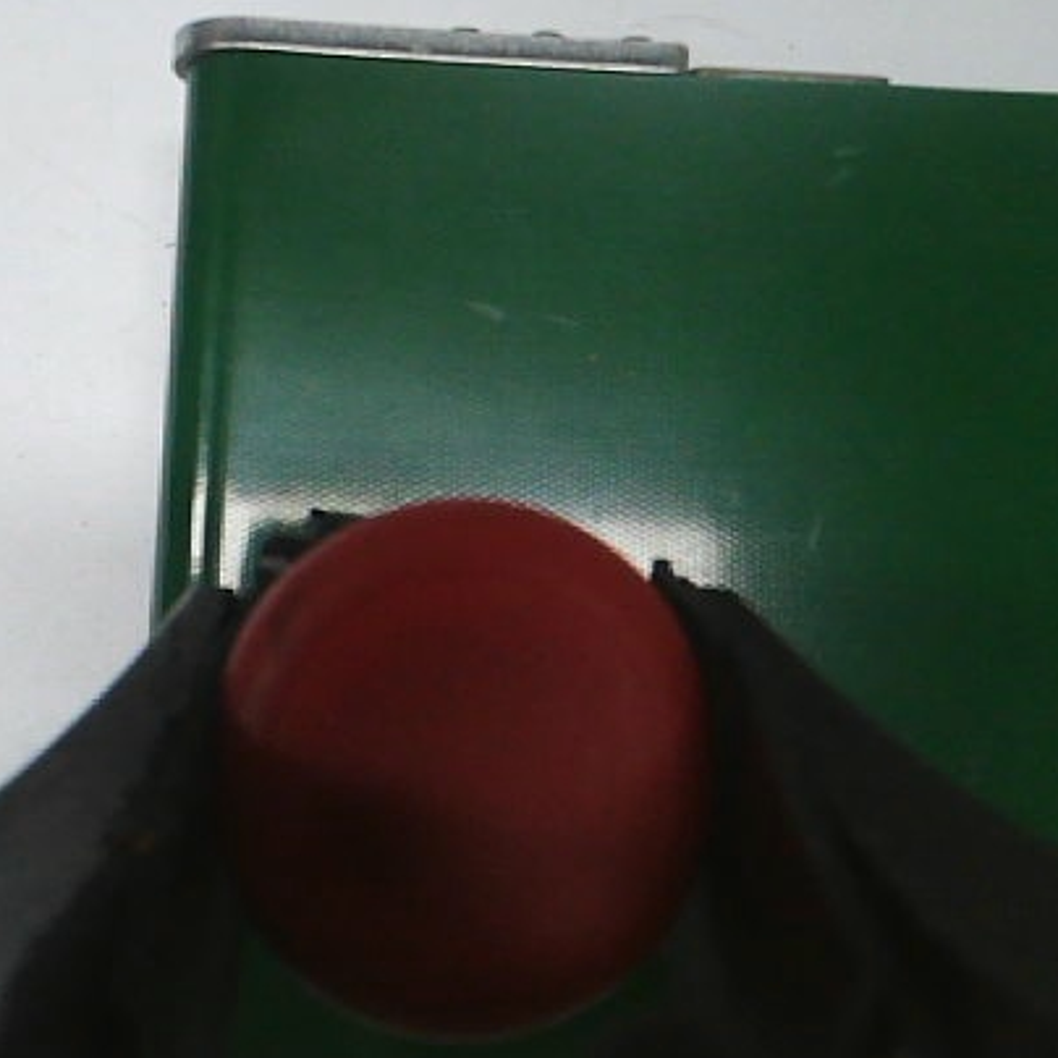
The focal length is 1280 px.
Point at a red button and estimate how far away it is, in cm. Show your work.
Position in the image: (462, 792)
Opposite edges: (223, 768), (705, 768)
Apparent size = 705 − 223 = 482 px
True size ≈ 3.8 cm
Distance from the camera = focal length × true size ÷ apparent size = 1280 × 3.8 ÷ 482 = 10.1 cm
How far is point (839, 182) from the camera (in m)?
0.203
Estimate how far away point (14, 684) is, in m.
0.251
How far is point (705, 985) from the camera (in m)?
0.104
